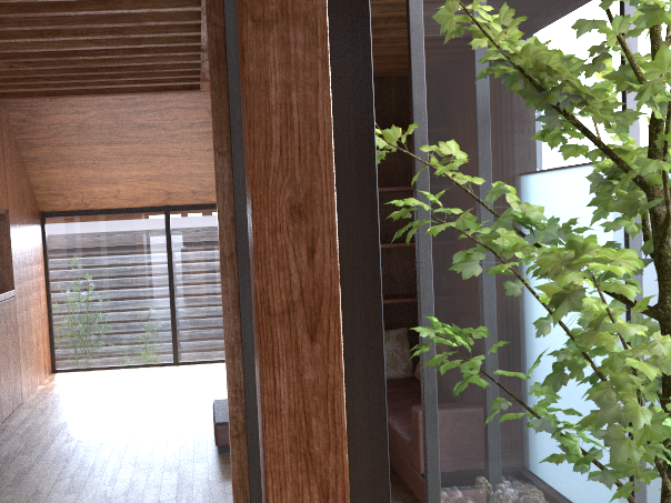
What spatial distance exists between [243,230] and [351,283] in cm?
199

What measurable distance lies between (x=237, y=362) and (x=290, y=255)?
2142 mm

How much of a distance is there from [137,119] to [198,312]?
2.16 m

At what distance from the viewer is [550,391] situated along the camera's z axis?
2564mm

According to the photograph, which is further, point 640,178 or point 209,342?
point 209,342

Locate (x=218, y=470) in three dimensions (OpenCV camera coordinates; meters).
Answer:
(-0.65, 1.21, 5.35)

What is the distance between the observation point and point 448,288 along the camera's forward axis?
3.35 meters

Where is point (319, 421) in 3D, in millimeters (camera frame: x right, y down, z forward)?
(-19, 202, 1165)

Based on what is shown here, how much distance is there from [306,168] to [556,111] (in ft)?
4.55

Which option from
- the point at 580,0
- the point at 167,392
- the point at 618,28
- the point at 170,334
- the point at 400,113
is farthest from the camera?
the point at 170,334

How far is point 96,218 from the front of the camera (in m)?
9.37

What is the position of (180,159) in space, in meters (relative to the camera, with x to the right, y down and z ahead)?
(-1.39, -0.82, 8.81)

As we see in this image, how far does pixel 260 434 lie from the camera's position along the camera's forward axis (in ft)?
4.00

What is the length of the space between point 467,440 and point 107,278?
21.6 feet

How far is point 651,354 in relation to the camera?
2164mm

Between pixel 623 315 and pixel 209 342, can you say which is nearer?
pixel 623 315

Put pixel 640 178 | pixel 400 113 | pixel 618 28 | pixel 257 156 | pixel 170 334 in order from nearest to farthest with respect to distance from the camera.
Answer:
pixel 257 156, pixel 618 28, pixel 640 178, pixel 400 113, pixel 170 334

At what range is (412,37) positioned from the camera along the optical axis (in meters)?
3.29

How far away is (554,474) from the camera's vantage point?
11.2 ft

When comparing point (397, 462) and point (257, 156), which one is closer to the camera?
point (257, 156)

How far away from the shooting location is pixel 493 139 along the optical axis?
132 inches

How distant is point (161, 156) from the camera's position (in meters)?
8.73

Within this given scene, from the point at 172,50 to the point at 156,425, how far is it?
103 inches
